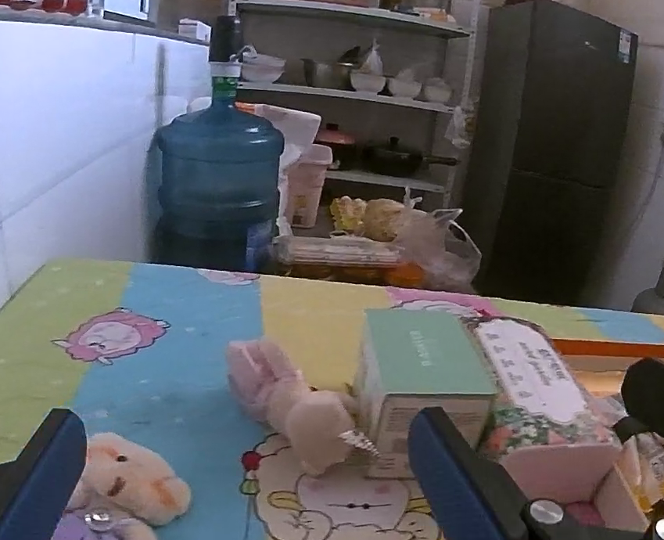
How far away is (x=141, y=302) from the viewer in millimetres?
404

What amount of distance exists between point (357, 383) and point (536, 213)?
1.850 meters

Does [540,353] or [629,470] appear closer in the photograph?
[629,470]

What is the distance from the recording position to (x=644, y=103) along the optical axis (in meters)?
1.824

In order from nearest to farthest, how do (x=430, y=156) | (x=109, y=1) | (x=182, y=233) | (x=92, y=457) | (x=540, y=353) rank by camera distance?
1. (x=92, y=457)
2. (x=540, y=353)
3. (x=109, y=1)
4. (x=182, y=233)
5. (x=430, y=156)

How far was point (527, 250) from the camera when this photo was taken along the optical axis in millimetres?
1986

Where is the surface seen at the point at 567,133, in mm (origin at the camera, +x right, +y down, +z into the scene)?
(1003, -562, 1784)

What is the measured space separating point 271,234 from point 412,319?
773 mm

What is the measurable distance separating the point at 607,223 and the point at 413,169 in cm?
104.8

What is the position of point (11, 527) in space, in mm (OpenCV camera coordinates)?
(-53, 45, 60)

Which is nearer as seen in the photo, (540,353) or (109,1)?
(540,353)

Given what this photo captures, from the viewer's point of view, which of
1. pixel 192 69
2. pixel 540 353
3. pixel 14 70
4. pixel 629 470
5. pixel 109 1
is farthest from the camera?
pixel 192 69

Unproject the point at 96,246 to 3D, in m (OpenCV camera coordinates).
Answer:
(-0.335, -0.036, 0.629)

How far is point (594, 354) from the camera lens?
1.277ft

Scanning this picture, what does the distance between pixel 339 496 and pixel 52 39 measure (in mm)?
510

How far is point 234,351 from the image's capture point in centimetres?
27.5

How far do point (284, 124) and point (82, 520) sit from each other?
1.232m

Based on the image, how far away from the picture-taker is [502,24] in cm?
187.9

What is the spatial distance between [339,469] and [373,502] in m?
0.031

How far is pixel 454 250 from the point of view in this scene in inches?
44.57

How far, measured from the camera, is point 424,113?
214.3cm

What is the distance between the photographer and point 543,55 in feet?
5.433

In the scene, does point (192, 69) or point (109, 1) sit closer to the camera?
point (109, 1)
